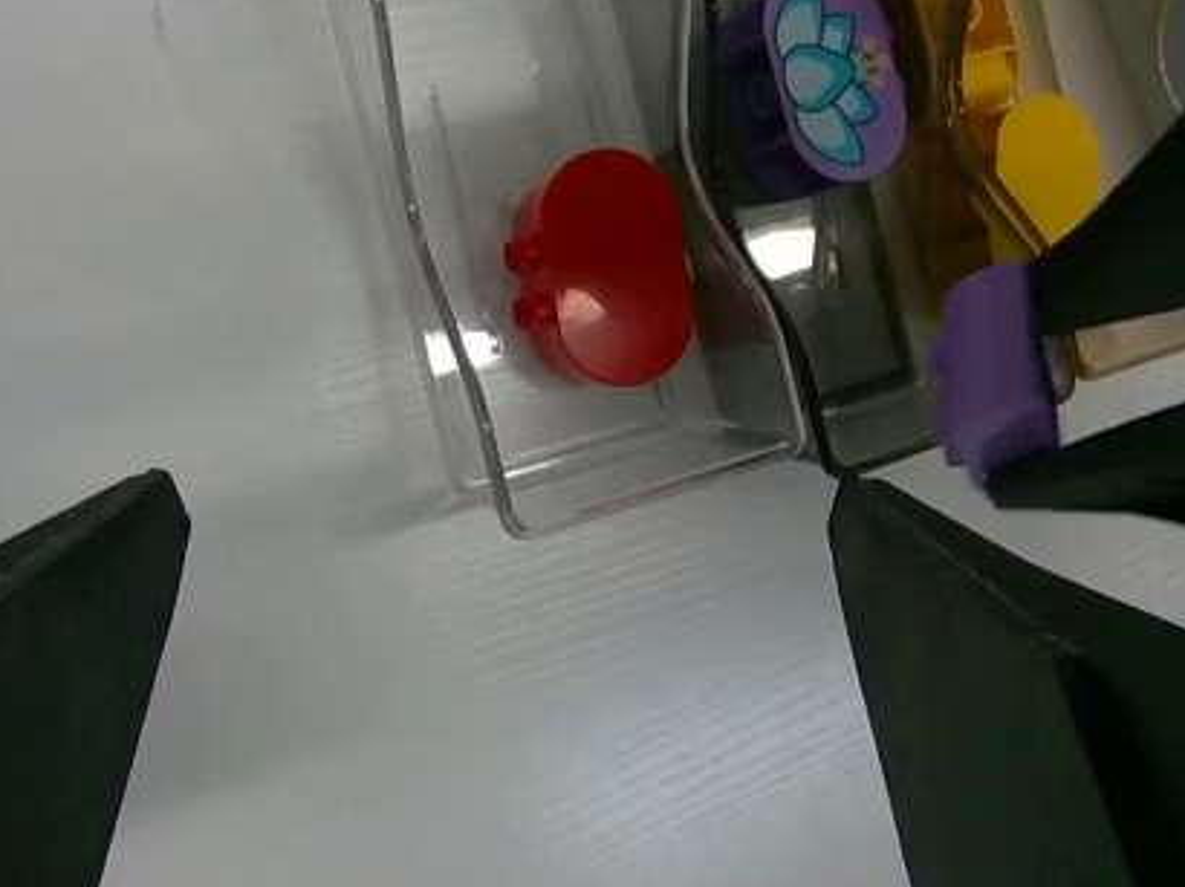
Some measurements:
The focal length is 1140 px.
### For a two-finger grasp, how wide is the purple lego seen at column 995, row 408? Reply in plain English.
Maybe 2.1 cm.

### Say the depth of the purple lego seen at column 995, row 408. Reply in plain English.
The purple lego seen at column 995, row 408 sits about 23.1 cm away.

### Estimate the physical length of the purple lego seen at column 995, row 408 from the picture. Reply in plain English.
Roughly 3.9 cm at its longest.

